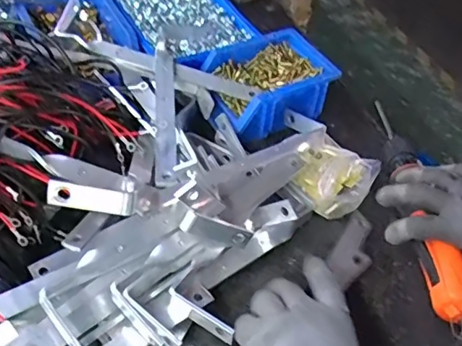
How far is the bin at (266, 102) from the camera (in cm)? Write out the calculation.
Opposite edges: (210, 115), (341, 72)
Real size ≈ 16.6 cm
Apparent size = sqrt((341 - 210)^2 + (115 - 72)^2) = 138 px
Focal length ≈ 520 px
Distance from the camera = focal length * real size / apparent size = 520 * 16.6 / 138 = 62.6 cm
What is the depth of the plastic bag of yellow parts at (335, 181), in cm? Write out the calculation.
Opposite edges: (297, 148), (371, 185)
Real size ≈ 9.1 cm
Apparent size = sqrt((371 - 297)^2 + (185 - 148)^2) = 83 px
Distance from the camera = focal length * real size / apparent size = 520 * 9.1 / 83 = 57.0 cm
